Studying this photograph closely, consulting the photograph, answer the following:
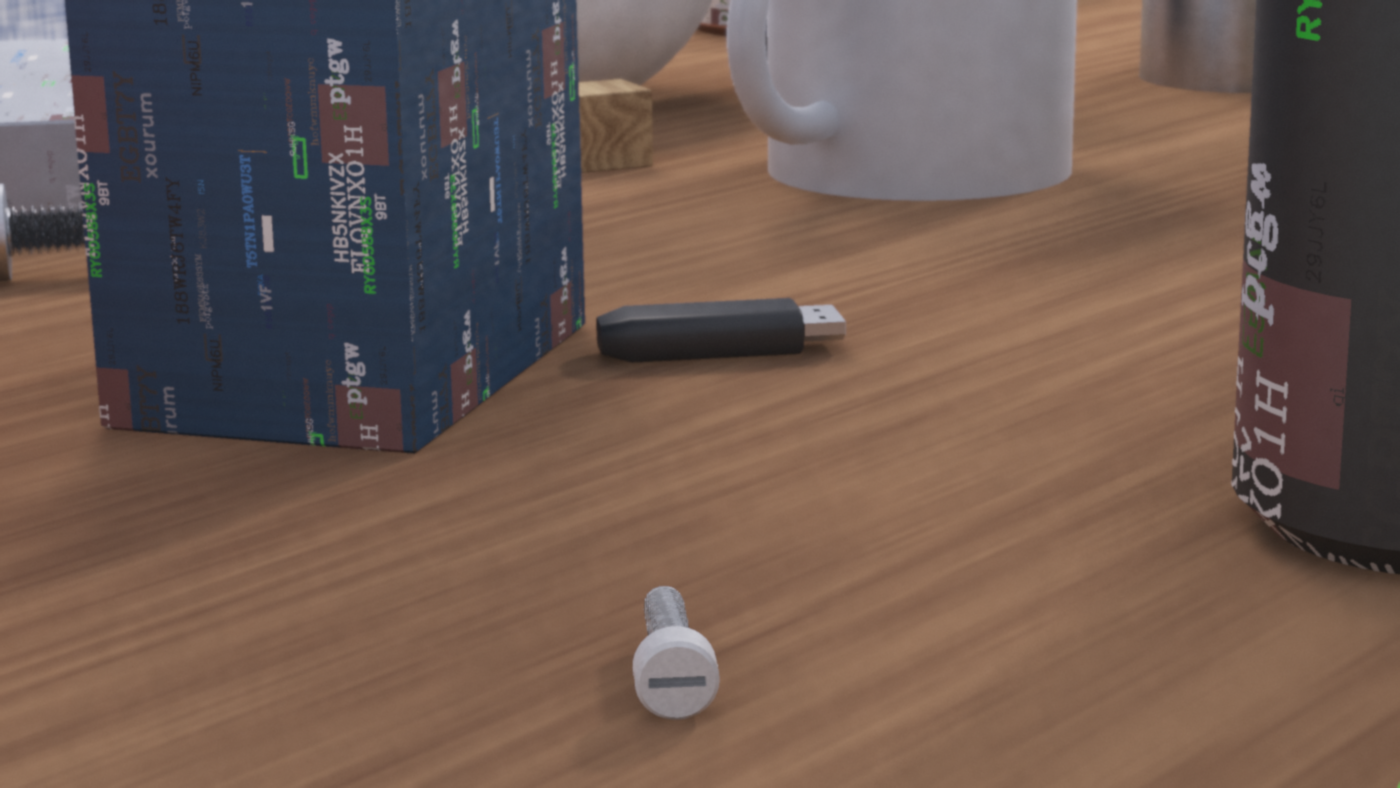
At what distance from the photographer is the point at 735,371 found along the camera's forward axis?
49.2 centimetres

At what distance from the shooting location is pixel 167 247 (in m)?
0.444

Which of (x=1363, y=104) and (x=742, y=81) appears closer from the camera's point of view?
(x=1363, y=104)

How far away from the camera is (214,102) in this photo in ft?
1.421

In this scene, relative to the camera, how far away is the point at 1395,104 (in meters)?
0.353

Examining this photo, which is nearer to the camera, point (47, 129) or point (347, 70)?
point (347, 70)

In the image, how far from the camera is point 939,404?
0.468 metres

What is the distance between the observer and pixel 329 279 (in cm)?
43.6

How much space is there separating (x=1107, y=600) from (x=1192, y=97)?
1.526 feet

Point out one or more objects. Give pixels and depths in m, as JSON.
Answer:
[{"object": "cube", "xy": [615, 125], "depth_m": 0.693}, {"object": "bolt", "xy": [673, 660], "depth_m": 0.324}]

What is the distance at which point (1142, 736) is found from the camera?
0.320 meters

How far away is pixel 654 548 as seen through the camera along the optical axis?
392 mm

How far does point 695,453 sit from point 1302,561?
0.370 ft

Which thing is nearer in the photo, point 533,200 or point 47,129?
point 533,200

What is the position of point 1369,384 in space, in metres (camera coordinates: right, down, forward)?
(0.101, -0.001, 0.365)

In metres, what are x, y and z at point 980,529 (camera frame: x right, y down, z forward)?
(0.046, 0.022, 0.399)

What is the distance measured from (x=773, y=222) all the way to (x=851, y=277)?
0.207ft

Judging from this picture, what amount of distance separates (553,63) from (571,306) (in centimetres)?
5.3
